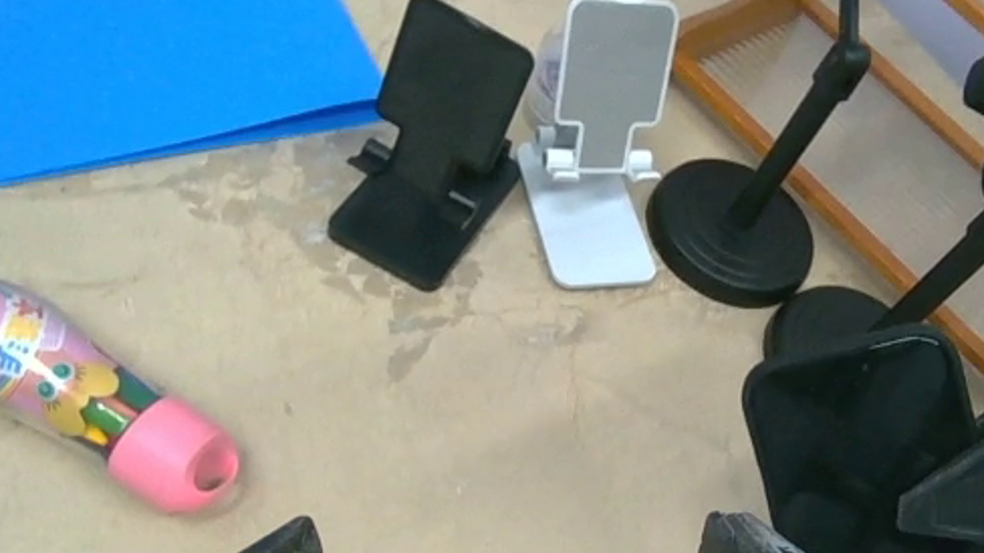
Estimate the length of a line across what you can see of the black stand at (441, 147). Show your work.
Actual span ≈ 13.5 cm
Opposite edges: (395, 273), (487, 27)
Span in pixels = √((487 − 395)² + (273 − 27)²) = 263 px
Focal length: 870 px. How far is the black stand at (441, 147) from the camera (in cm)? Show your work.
Depth = focal length × actual span ÷ span in pixels = 870 × 13.5 ÷ 263 = 44.7 cm
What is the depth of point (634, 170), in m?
0.507
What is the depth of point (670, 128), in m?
0.596
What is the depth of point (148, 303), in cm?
42.1
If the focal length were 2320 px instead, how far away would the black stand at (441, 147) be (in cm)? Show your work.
Depth = focal length × actual span ÷ span in pixels = 2320 × 13.5 ÷ 263 = 119.1 cm
